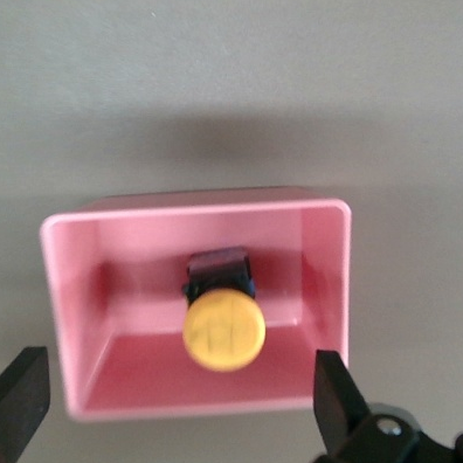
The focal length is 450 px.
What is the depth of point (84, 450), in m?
0.316
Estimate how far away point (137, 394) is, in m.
0.249
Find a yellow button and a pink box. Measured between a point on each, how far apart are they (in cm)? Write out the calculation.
Yellow button: pixel (222, 324), depth ≈ 21.6 cm
Pink box: pixel (67, 265), depth ≈ 22.7 cm
Gap across the image ≈ 8.2 cm
Depth gap = 22.7 - 21.6 = 1.1 cm
Straight-line distance = sqrt(gap across the image^2 + depth gap^2) = sqrt(8.2^2 + 1.1^2) = 8.3 cm
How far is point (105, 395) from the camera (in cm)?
24.7
